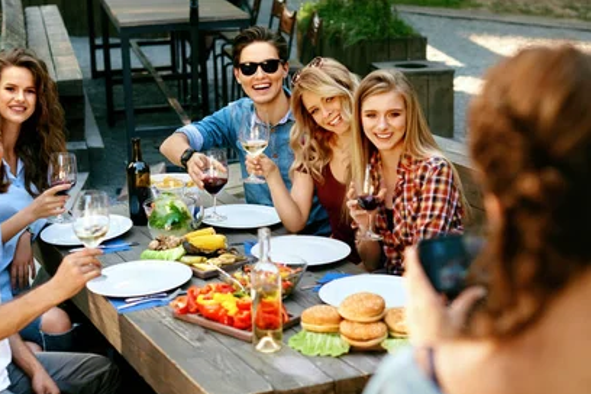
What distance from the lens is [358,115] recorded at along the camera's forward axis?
379 centimetres

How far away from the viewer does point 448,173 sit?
3.62m

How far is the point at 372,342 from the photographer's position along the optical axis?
9.29ft

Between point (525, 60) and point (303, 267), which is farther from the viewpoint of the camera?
point (303, 267)

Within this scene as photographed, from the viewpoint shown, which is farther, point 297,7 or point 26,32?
point 297,7

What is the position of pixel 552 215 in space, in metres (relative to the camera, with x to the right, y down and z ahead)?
(0.30, 0.02, 1.27)

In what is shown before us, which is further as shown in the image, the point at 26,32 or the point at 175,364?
the point at 26,32

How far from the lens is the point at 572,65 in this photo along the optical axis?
130 centimetres

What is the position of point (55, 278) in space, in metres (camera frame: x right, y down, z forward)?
(-0.68, 0.23, 3.08)

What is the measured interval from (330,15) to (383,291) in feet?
25.7

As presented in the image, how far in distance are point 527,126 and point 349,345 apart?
1.67 meters

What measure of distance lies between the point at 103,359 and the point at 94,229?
2.17 ft

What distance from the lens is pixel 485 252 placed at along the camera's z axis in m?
1.34

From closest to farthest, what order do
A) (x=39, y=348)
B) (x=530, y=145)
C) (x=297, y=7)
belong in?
(x=530, y=145) → (x=39, y=348) → (x=297, y=7)

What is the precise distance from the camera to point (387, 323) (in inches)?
114

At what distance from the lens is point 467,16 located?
14.0 meters

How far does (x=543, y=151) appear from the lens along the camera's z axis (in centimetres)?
127

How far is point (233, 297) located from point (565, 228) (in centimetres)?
198

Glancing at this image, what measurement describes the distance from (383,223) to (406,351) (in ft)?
7.83

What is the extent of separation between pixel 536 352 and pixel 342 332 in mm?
1557

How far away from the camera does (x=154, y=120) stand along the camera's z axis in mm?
9774

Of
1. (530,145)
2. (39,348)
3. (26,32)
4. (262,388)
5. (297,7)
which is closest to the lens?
(530,145)

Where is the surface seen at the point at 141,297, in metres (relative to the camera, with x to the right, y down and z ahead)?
(-0.48, 0.31, 3.37)
